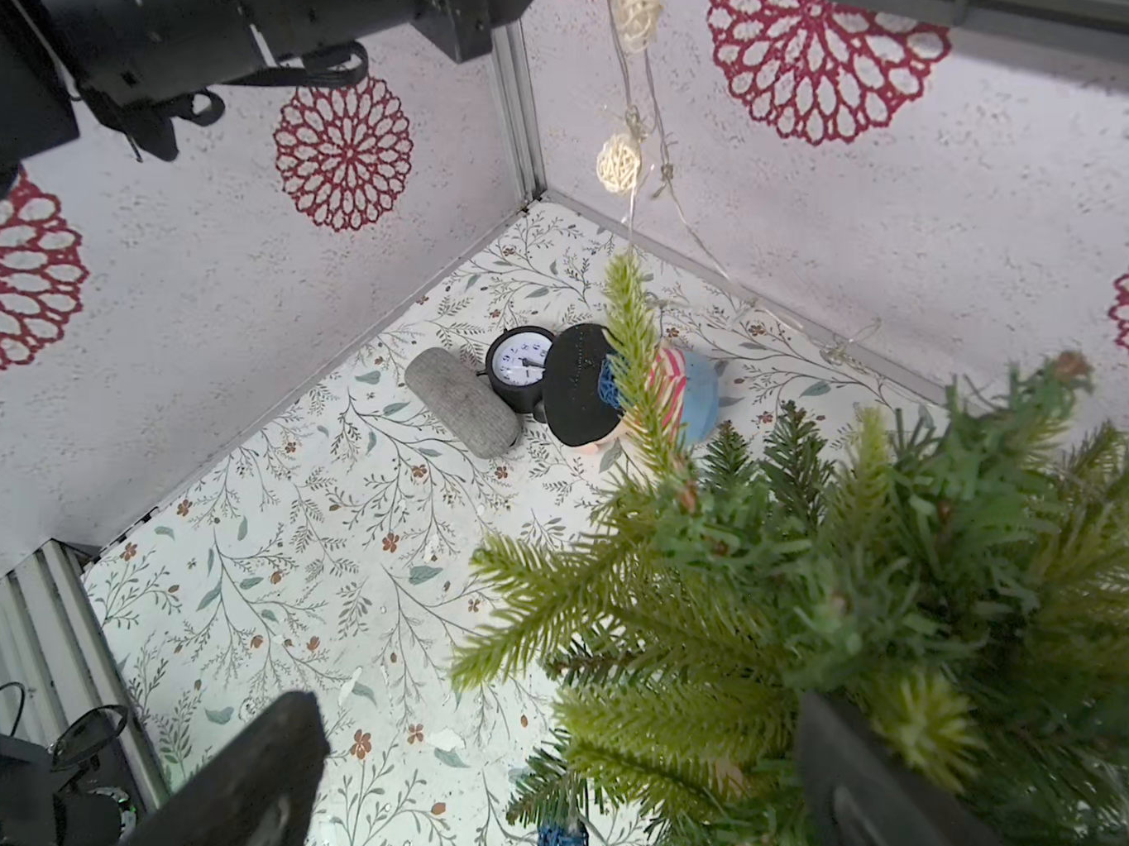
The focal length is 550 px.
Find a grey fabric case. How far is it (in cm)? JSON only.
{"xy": [460, 399], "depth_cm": 59.6}
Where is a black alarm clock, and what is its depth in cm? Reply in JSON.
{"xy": [514, 361], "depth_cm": 61.7}
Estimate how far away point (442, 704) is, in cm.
47.0
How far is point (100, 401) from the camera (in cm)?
58.6
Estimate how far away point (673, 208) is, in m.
0.701
